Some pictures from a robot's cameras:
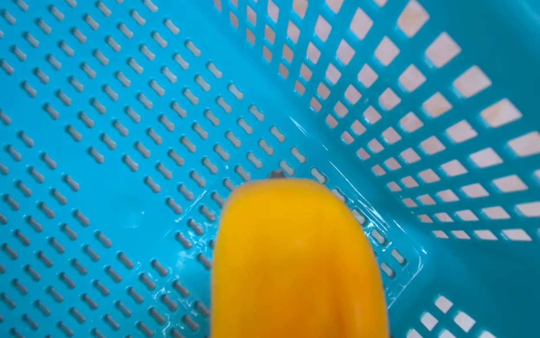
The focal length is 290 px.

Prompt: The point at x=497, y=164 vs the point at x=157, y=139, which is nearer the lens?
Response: The point at x=497, y=164.

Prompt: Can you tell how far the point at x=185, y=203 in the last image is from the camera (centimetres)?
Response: About 15.8 centimetres.

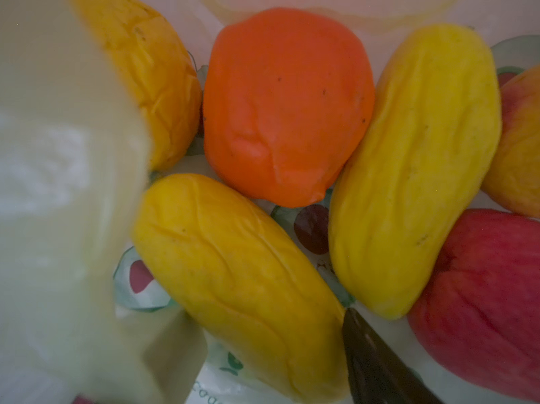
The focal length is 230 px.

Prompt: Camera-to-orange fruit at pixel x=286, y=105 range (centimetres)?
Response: About 7.9 centimetres.

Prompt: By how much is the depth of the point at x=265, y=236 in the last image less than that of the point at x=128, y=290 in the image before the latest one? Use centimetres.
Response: 6.9 centimetres.

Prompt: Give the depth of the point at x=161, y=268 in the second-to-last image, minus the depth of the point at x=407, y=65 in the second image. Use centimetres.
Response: 7.2 centimetres.

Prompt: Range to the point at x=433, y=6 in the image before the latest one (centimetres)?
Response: About 6.6 centimetres.

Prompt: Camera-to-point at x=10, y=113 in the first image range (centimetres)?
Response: About 16.6 centimetres.

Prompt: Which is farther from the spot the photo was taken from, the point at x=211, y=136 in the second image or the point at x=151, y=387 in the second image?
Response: The point at x=211, y=136 in the second image.

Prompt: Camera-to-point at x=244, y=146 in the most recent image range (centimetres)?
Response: About 8.3 centimetres.

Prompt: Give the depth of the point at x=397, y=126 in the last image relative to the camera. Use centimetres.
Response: About 8.6 centimetres.

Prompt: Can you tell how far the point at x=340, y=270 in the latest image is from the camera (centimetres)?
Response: About 10.2 centimetres.

